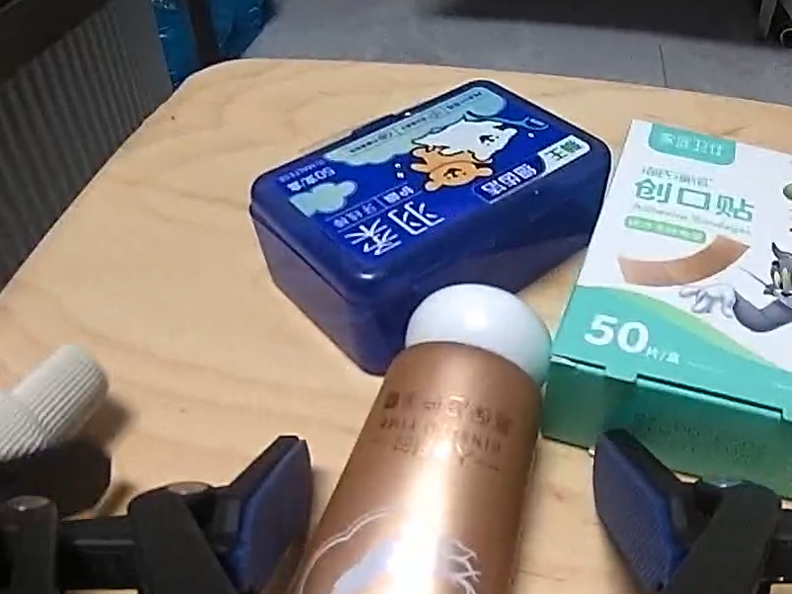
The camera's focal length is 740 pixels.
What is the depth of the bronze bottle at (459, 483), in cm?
13.6
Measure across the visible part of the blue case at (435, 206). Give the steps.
Physical size ~ 8.7 cm
Edges: (285, 295), (572, 125)
Size in the image = sqrt((572 - 285)**2 + (295 - 125)**2) = 334 px
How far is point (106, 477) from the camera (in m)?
0.14
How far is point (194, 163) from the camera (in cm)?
24.0
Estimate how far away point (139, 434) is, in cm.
16.2
